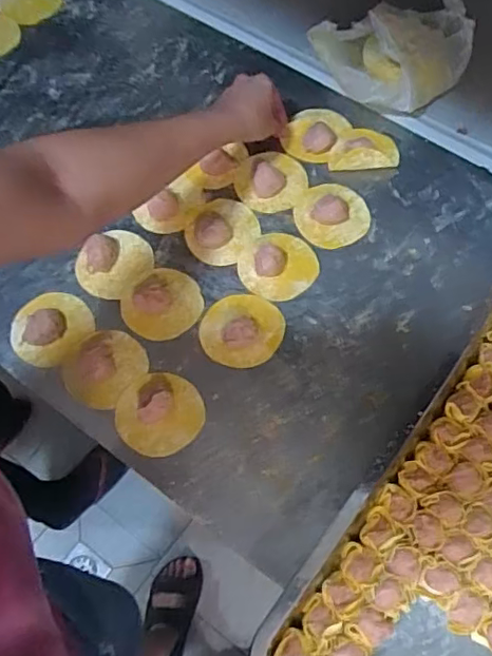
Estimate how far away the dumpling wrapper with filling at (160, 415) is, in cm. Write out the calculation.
Endpoints: (114, 415), (205, 415)
Actual size ~ 8.6 cm
Apparent size = 205 - 114 = 91 px
Focal length ~ 590 px
Depth = focal length * actual size / apparent size = 590 * 8.6 / 91 = 55.8 cm
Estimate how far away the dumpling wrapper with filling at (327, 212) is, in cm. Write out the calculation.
Endpoints: (292, 216), (371, 216)
Actual size ~ 8.4 cm
Apparent size = 371 - 292 = 79 px
Depth = focal length * actual size / apparent size = 590 * 8.4 / 79 = 62.7 cm
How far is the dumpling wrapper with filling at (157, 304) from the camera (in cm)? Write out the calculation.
Endpoints: (134, 333), (194, 279)
Actual size ~ 8.2 cm
Apparent size = sqrt((194 - 134)**2 + (333 - 279)**2) = 81 px
Depth = focal length * actual size / apparent size = 590 * 8.2 / 81 = 59.7 cm
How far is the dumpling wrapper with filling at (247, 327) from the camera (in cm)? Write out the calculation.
Endpoints: (198, 331), (286, 331)
Actual size ~ 8.8 cm
Apparent size = 286 - 198 = 88 px
Depth = focal length * actual size / apparent size = 590 * 8.8 / 88 = 59.0 cm
